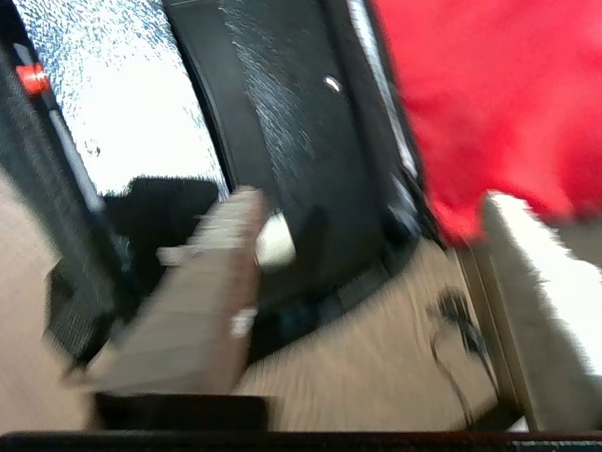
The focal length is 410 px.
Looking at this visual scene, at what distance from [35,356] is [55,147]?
0.753 feet

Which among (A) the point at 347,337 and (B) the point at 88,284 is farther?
(A) the point at 347,337

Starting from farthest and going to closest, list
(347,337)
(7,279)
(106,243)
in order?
(347,337)
(7,279)
(106,243)

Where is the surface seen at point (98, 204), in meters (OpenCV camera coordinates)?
(-0.113, -0.012, 0.237)

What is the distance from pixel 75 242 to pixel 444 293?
43.2cm

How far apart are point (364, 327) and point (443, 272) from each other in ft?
0.424

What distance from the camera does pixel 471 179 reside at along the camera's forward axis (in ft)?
0.955

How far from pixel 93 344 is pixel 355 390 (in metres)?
0.324

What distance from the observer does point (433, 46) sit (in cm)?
27.2

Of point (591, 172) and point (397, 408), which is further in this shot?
point (397, 408)

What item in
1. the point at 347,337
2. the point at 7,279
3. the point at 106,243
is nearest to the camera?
the point at 106,243

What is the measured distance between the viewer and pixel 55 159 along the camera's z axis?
0.751 feet

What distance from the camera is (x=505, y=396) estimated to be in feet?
1.855

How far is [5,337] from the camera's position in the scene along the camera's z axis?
36.0 centimetres

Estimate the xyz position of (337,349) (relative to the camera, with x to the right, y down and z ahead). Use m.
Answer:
(0.044, 0.145, 0.474)

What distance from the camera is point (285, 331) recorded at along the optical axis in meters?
0.270

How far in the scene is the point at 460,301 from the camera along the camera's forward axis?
0.529 meters

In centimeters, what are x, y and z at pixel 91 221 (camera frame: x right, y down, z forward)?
(-11.5, -0.2, 23.5)

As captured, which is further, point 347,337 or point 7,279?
point 347,337

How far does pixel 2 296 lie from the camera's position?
0.357 meters

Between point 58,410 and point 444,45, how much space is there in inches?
17.33

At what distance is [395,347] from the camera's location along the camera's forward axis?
50.2cm

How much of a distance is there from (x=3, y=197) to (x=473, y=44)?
0.383 meters
